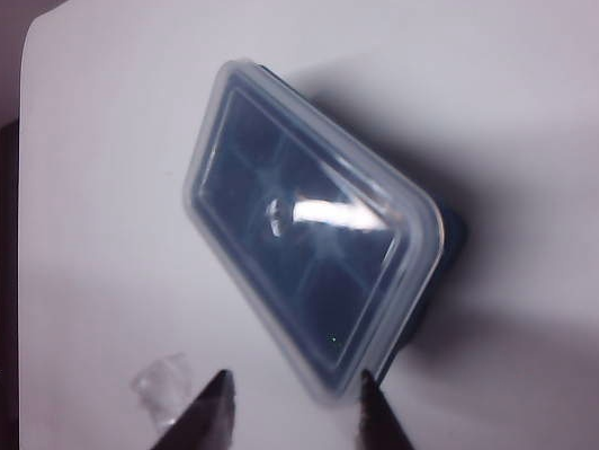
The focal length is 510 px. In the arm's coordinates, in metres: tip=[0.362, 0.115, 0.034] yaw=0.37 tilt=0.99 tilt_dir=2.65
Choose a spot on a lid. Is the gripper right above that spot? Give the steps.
Lid: at (314, 226)
Spot straight below the gripper: (513, 332)
Offset right in the picture ≈ -0.048 m
Offset up in the picture ≈ 0.031 m
Picture right, in the arm's axes = (cos(yaw), sin(yaw)) = (cos(0.37), sin(0.37)) = (0.932, 0.362)
Picture up, in the arm's axes = (-sin(yaw), cos(yaw)) = (-0.362, 0.932)
Move = offset right × picture right + offset up × picture up = -0.048 × (0.932, 0.362) + 0.031 × (-0.362, 0.932) = (-0.056, 0.012) m
Target = tip + move = (0.362, 0.115) + (-0.056, 0.012) = (0.306, 0.127) m
Length of the move = √((-0.056)² + 0.012²) = 0.057 m
Lined up (within 0.02 m)? 0.057 ≥ 0.02, so no
